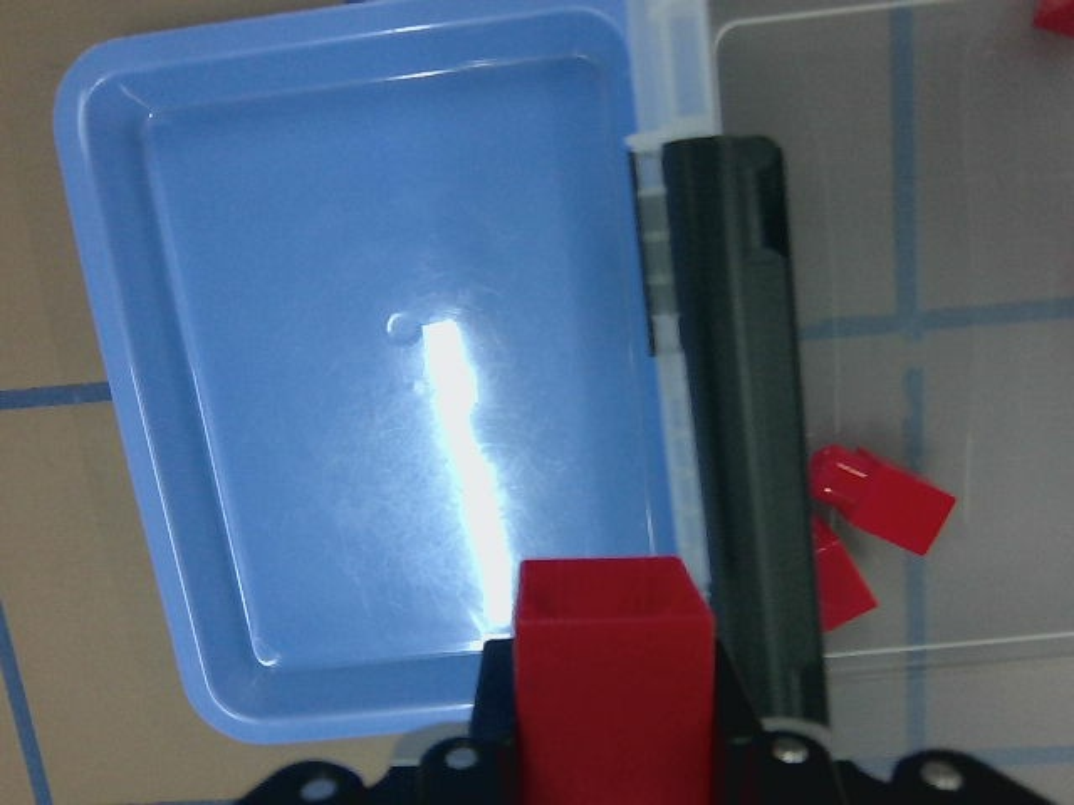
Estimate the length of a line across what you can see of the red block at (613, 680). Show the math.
Actual size ≈ 3.2 cm
Edges: (516, 680), (714, 680)
Apparent size = 714 − 516 = 198 px
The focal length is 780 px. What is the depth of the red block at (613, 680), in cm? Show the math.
Distance = focal length × actual size / apparent size = 780 × 3.2 / 198 = 12.6 cm
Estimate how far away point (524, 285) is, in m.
0.364
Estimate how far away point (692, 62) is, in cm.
18.8
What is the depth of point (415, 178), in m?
0.356
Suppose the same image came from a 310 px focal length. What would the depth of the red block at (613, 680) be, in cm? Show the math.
Distance = focal length × actual size / apparent size = 310 × 3.2 / 198 = 5.0 cm
